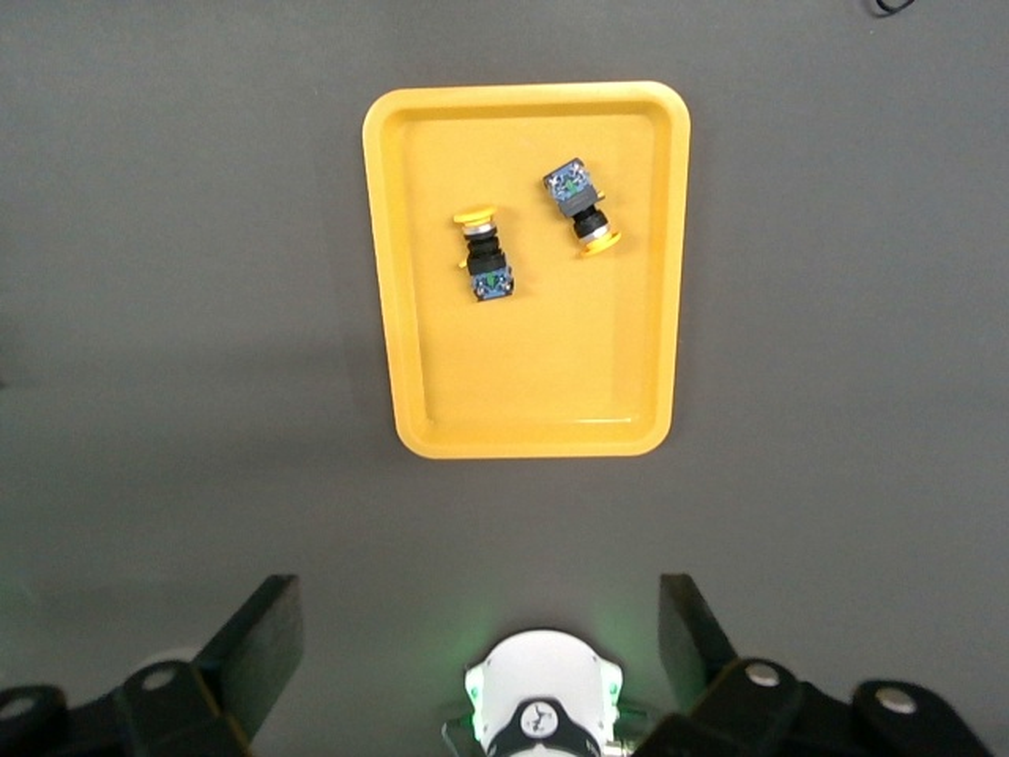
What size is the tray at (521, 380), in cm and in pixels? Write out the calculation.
Real size ≈ 33.7 cm
Edges: (525, 85), (531, 455)
Apparent size = √((531 − 525)² + (455 − 85)²) = 370 px
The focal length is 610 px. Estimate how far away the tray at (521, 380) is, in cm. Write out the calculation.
Depth = focal length × real size / apparent size = 610 × 33.7 / 370 = 55.6 cm
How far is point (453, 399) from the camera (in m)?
0.616
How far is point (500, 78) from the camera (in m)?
0.506
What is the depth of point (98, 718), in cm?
10.4
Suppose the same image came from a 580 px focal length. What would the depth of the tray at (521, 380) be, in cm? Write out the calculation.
Depth = focal length × real size / apparent size = 580 × 33.7 / 370 = 52.8 cm
